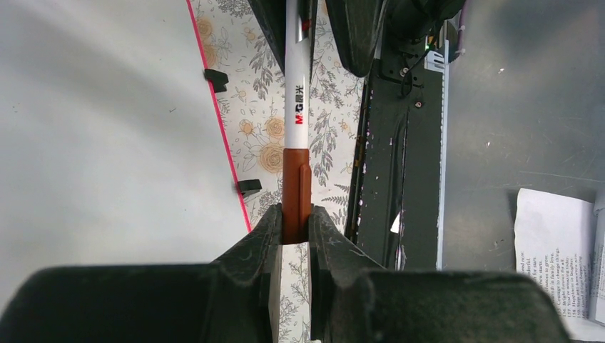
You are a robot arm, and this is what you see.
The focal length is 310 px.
Query: Report the depth value at pixel <317, 260>. (in centimetres) No need to be exact.
Result: 8
Query: Which is closer to the camera if you compare pixel <578, 195> and pixel <305, 81>?
Result: pixel <305, 81>
Query: Which one is closer to the lens, pixel <420, 187> or pixel <7, 213>, in this image?
Result: pixel <7, 213>
Query: Estimate the camera's range to pixel <387, 131>. (in centimetres) No need to be exact.
Result: 45
Query: Let me know whether pixel <314, 76> is farther from the camera than 90 centimetres. Yes or no?
Result: No.
